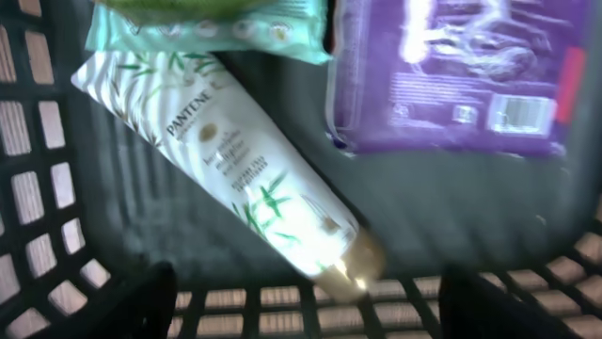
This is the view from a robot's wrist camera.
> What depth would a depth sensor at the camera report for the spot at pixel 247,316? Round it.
0.18 meters.
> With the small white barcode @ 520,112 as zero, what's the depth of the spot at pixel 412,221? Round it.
0.06 meters.
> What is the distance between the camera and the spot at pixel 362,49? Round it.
0.16 meters.
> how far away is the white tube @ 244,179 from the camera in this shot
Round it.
0.17 meters.
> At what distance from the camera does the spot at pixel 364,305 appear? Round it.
0.19 meters.
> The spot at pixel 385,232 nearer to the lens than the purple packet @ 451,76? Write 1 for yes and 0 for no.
0
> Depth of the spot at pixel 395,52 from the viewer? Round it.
0.15 meters.
